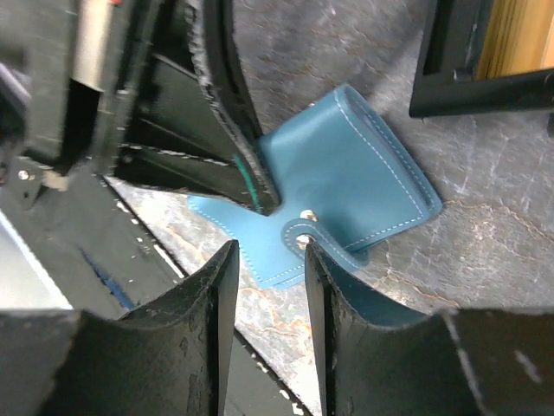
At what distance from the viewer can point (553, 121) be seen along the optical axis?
0.135 m

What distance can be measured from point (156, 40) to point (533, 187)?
0.160 meters

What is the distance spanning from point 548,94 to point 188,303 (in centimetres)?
10.2

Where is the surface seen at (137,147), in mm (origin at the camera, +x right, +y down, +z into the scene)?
(-55, -24, 134)

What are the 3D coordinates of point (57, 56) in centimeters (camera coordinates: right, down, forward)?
(-5.9, -4.1, 9.1)

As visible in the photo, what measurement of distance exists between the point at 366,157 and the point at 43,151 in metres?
0.120

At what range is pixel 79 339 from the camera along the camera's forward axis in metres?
0.034

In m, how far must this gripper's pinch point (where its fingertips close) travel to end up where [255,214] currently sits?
0.035

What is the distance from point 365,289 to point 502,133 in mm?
108

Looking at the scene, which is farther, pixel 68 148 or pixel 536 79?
pixel 68 148

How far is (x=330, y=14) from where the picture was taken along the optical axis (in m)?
0.173

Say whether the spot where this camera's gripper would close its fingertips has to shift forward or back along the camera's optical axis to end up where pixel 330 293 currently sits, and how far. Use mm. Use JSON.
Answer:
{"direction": "back", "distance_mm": 59}

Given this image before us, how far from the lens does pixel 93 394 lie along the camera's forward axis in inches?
1.47

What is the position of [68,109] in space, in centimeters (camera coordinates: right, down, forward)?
(-6.6, -3.2, 10.7)

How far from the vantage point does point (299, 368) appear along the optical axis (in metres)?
0.208

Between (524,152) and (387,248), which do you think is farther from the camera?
(387,248)

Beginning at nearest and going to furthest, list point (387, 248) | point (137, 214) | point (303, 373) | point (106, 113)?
point (106, 113) < point (387, 248) < point (303, 373) < point (137, 214)

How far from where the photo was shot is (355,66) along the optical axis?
6.73 inches

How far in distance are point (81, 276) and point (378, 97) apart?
0.882 ft

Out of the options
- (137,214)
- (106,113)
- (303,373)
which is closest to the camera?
(106,113)

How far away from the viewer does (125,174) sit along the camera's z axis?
145 mm

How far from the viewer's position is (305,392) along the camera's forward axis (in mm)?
208

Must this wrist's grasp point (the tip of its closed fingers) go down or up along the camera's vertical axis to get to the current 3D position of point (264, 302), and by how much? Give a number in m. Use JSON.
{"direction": "down", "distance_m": 0.041}

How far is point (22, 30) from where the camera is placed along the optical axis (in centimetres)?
9.6

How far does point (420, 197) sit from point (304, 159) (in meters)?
0.053

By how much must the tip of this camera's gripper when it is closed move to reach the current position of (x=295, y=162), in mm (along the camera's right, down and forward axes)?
(11, -38, 0)

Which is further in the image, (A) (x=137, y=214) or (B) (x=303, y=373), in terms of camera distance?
(A) (x=137, y=214)
